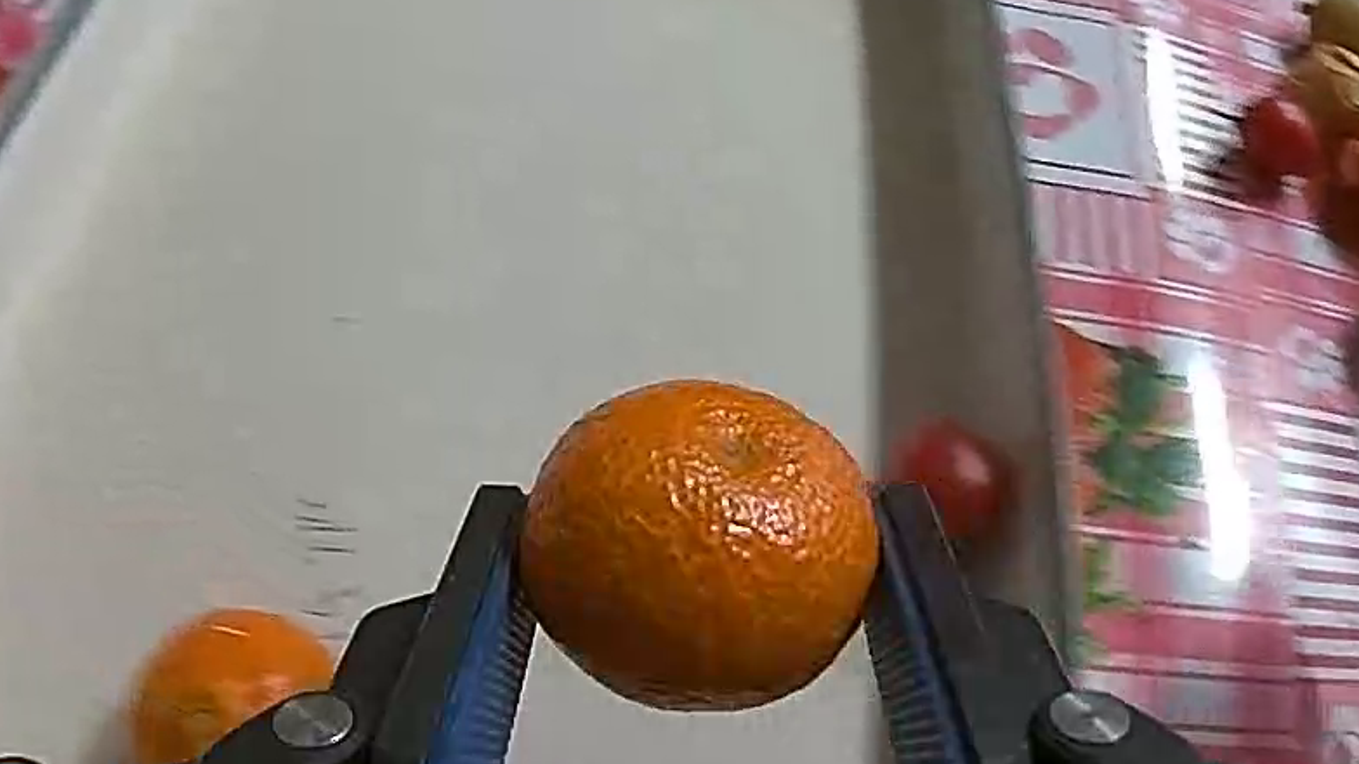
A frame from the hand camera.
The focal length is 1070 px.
Which of the white tray located at <903, 39> and the mandarin orange located at <702, 544> is the camera farther from? Format: JSON
Answer:
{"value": "white tray"}
Exceeds 0.8 inches in width: the mandarin orange located at <702, 544>? Format: JSON
Answer:
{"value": true}
How far would I have to move to get from the mandarin orange located at <702, 544> to the white tray located at <903, 39> in a straight line? In inches, please. Format: JSON
Answer:
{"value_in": 7.9}
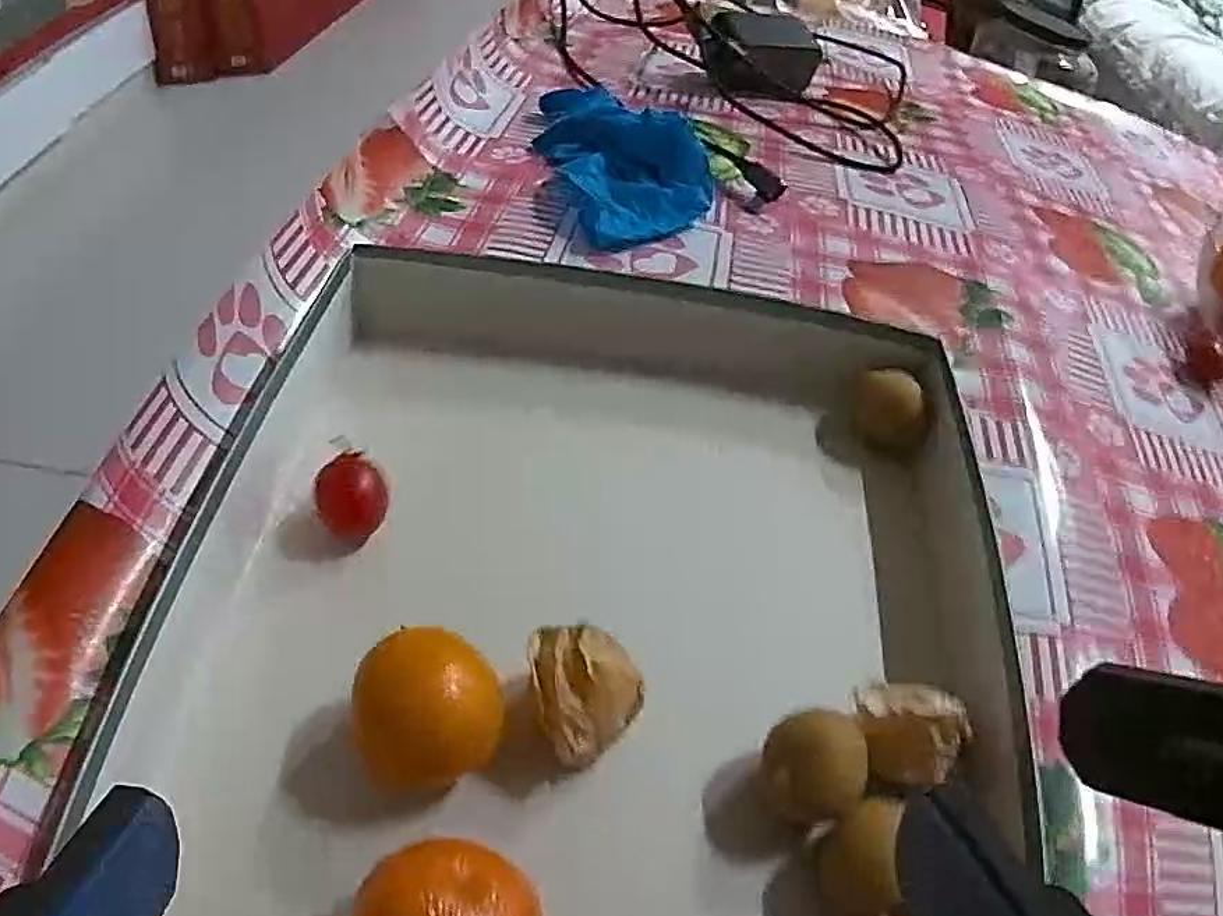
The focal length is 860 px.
Which of the shallow white tray located at <954, 492> and the blue cloth located at <622, 165> is the camera farther from? Format: JSON
Answer:
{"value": "blue cloth"}
How far would I have to move to get from the red tomato located at <350, 495> to the shallow white tray located at <954, 492> in a straight line? In inches, please. Format: JSON
Answer:
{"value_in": 6.9}
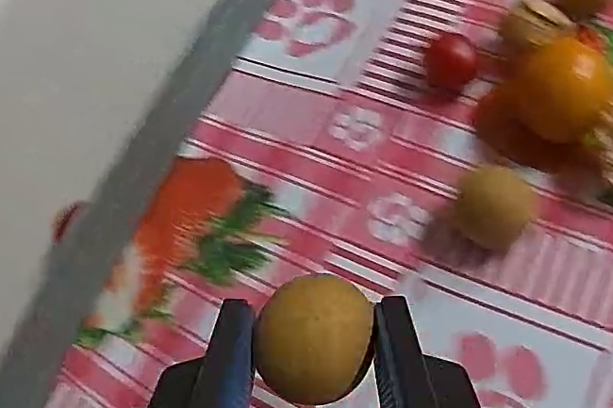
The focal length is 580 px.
Which of the longan located at <313, 338> and the tomato located at <451, 61> is the camera farther from? Format: JSON
Answer:
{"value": "tomato"}
How far would I have to move to get from the tomato located at <451, 61> to the longan located at <313, 338> in a straight line? In inches, please. Format: JSON
Answer:
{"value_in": 5.2}
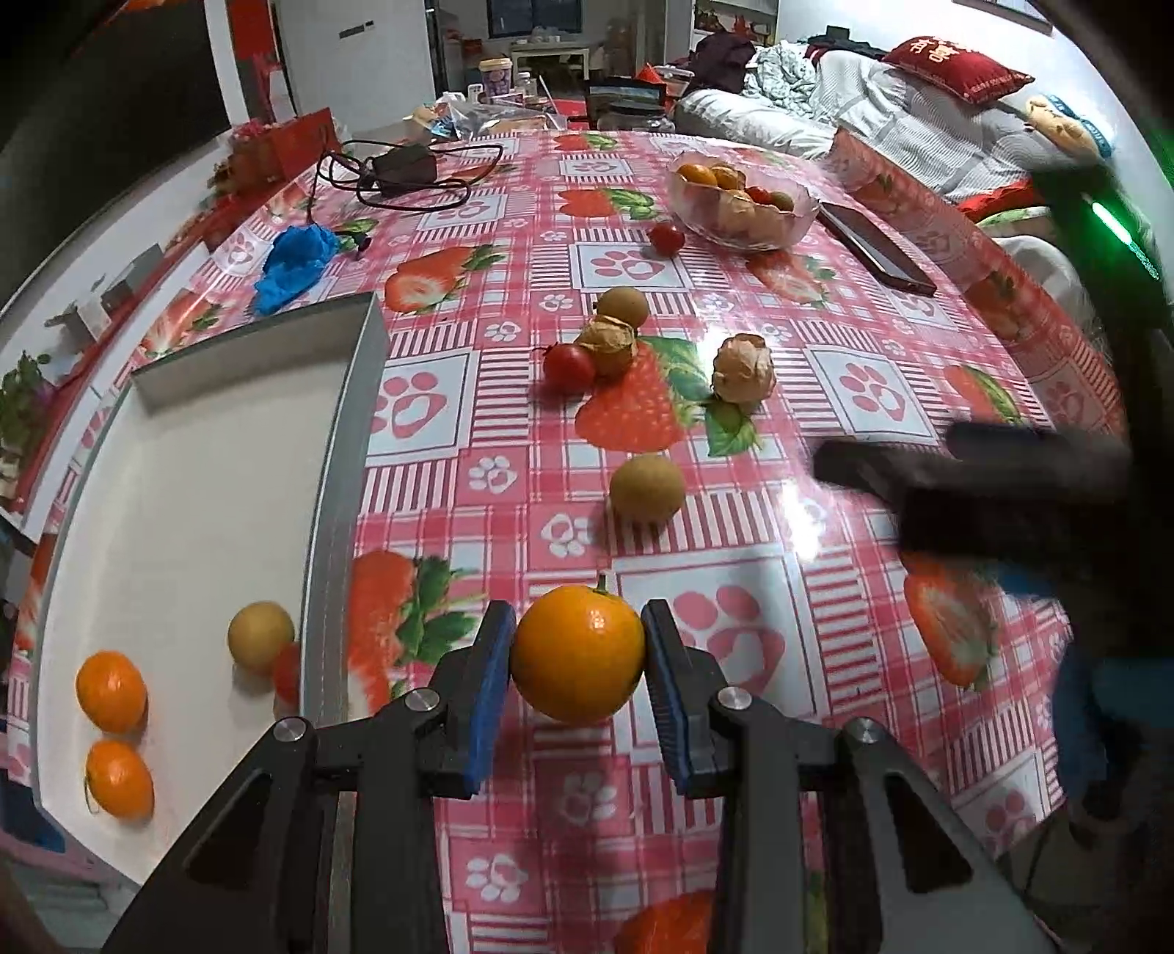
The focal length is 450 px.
Which of the white tray located at <345, 454> and the dark phone located at <876, 248> is the camera farther from? Format: JSON
Answer:
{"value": "dark phone"}
How far would I have to move to get from the brown round fruit located at <260, 635> to the dark phone located at <876, 248> in a straight line? In inches, please. Format: JSON
Answer:
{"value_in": 20.3}
